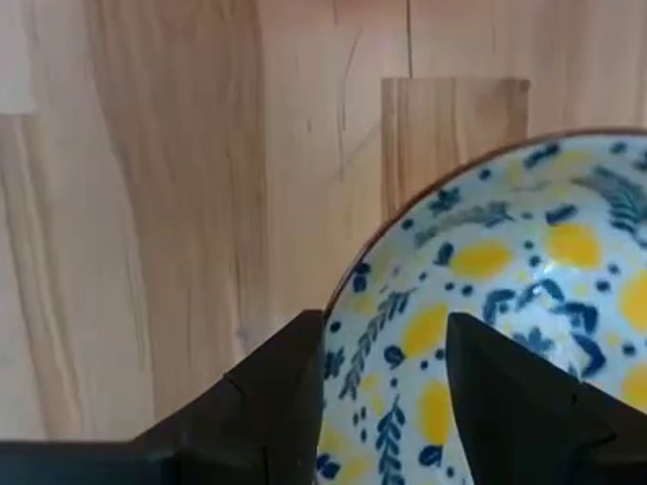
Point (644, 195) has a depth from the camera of 12 centimeters.
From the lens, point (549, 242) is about 14 centimeters away.
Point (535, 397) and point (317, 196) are 9 centimeters apart.
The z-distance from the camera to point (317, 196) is 15 centimeters.
